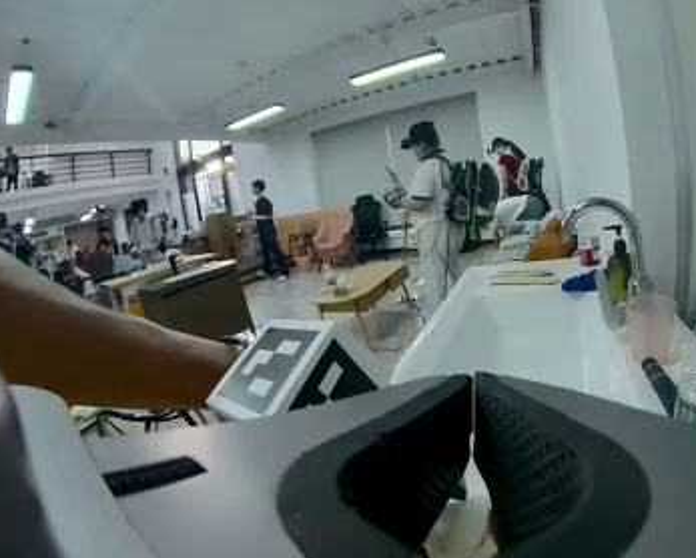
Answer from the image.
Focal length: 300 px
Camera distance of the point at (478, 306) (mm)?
803 millimetres.
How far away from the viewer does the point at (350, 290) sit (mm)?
2540 millimetres.
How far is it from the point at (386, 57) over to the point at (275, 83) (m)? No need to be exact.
1.50 metres.
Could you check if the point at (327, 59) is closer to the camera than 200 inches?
Yes.
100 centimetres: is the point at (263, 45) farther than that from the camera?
Yes.
